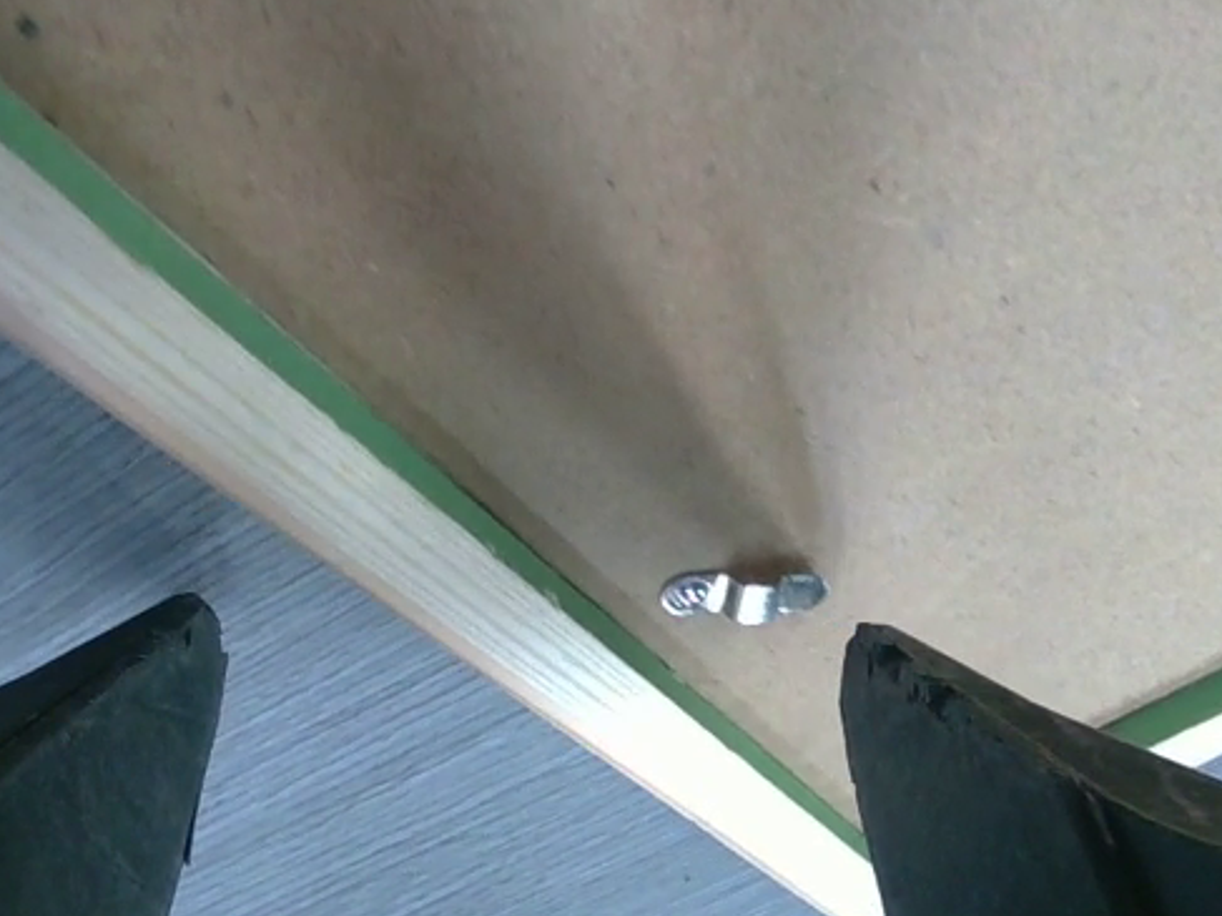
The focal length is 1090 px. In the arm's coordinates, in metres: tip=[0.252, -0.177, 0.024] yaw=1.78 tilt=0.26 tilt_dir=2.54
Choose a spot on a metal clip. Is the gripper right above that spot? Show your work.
Metal clip: at (711, 591)
Going straight down, the gripper lands at: (519, 600)
Gap right in the picture: about 0.031 m
Gap up in the picture: about -0.009 m
Picture right, in the arm's axes = (cos(yaw), sin(yaw)) = (cos(1.78), sin(1.78)) = (-0.208, 0.978)
Picture up, in the arm's axes = (-sin(yaw), cos(yaw)) = (-0.978, -0.208)
Move = gap right * picture right + gap up * picture up = 0.031 * (-0.208, 0.978) + (-0.009) * (-0.978, -0.208) = (0.002, 0.032) m
Goal = tip + move = (0.252, -0.177) + (0.002, 0.032) = (0.254, -0.145) m
Length of the move = sqrt(0.002^2 + 0.032^2) = 0.032 m
Lined up (within 0.02 m)? 0.032 >= 0.02, so no
